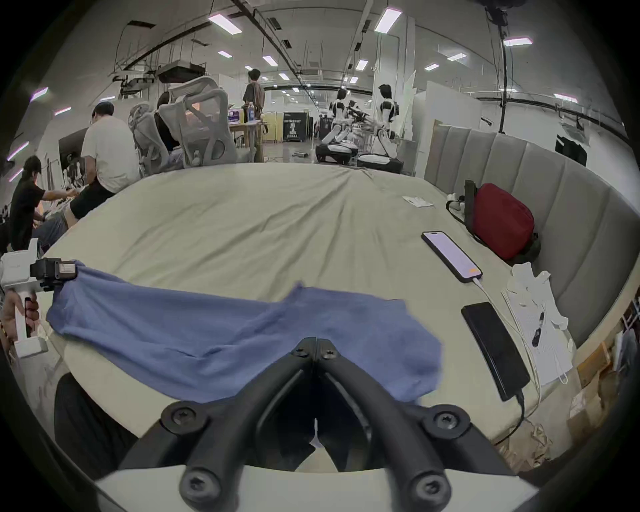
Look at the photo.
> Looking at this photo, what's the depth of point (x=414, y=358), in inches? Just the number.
6.7
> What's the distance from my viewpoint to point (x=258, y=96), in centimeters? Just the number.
194.4
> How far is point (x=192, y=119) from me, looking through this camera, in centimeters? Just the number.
74.8
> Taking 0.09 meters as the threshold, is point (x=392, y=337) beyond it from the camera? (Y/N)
Y
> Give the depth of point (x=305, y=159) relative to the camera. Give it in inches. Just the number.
139.2
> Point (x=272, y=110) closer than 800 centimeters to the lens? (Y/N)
Y
